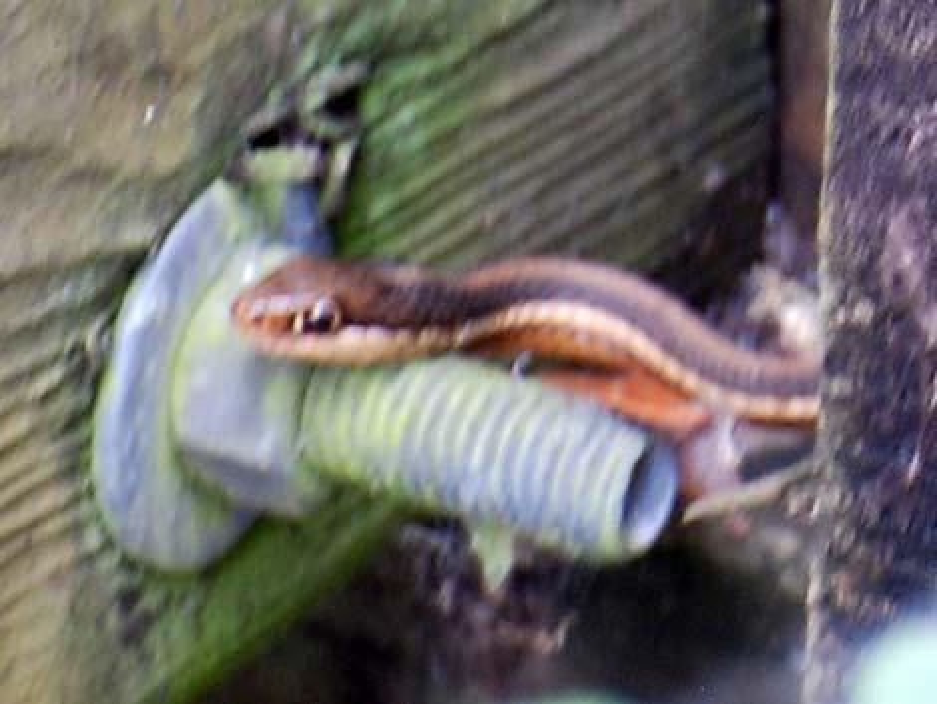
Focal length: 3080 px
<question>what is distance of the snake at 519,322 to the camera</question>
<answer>11.1 inches, roughly.</answer>
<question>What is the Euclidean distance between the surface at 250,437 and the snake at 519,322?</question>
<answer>My estimate is 1.4 inches.</answer>
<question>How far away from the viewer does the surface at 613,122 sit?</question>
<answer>Roughly 12.0 inches.</answer>
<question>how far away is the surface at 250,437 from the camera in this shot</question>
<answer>10.2 inches or so.</answer>
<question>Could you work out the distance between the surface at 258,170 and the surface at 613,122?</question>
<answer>Around 2.3 inches.</answer>
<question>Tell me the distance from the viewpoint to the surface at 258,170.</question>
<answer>The depth is 10.1 inches.</answer>
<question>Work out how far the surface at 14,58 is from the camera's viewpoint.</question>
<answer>Its depth is about 9.3 inches.</answer>
